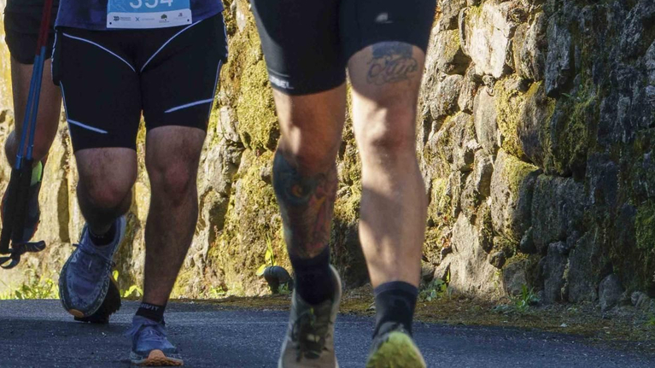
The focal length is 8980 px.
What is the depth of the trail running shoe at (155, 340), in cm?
2130.0
